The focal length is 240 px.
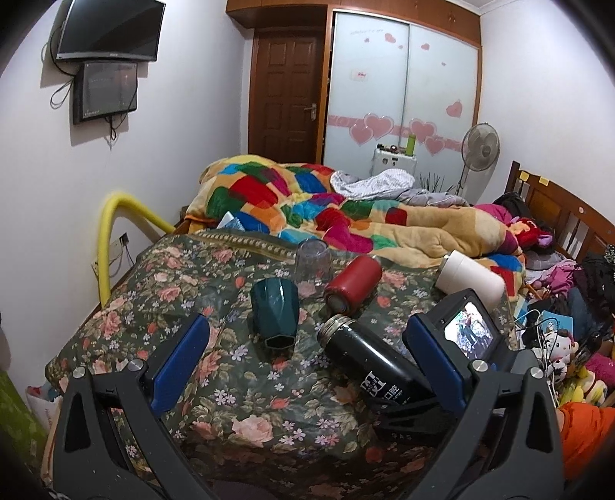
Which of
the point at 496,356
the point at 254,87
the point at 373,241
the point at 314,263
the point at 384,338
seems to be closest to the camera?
the point at 496,356

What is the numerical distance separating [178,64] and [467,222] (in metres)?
1.950

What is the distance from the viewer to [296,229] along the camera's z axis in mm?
775

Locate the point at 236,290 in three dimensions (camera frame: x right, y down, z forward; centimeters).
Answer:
(-13.4, 7.8, 42.3)

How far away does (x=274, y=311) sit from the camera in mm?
299

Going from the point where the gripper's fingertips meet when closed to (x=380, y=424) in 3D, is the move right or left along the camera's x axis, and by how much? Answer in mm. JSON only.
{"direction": "right", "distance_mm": 64}

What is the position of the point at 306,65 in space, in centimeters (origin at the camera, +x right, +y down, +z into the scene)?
(-1.5, -206.7, 209.1)

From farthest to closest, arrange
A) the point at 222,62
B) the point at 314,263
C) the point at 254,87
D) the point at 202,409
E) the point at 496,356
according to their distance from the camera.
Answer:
1. the point at 254,87
2. the point at 222,62
3. the point at 314,263
4. the point at 202,409
5. the point at 496,356

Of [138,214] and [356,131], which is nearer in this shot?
[138,214]

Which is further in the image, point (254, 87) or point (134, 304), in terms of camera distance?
point (254, 87)

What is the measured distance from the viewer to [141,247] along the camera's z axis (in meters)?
1.215

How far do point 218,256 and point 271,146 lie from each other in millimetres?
2399

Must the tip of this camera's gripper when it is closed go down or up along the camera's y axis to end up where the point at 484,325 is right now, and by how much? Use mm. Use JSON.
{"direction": "down", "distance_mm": 28}

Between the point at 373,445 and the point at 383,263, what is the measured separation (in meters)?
0.473

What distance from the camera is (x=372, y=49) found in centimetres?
150.3

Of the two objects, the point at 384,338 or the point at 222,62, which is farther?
the point at 222,62

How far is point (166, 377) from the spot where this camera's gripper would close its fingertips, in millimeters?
84

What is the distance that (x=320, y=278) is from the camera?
0.385m

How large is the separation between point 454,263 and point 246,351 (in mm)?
376

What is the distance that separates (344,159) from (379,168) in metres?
0.433

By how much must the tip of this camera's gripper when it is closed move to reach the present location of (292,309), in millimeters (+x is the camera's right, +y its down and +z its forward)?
(-20, 49, 184)

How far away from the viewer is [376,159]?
5.785 ft

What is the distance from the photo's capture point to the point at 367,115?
6.105ft

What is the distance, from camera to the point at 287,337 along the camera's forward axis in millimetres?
299

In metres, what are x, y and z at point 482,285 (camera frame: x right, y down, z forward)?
(0.305, 0.066, 0.328)

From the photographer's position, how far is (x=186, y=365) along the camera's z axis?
0.084 metres

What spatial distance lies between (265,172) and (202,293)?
0.621 m
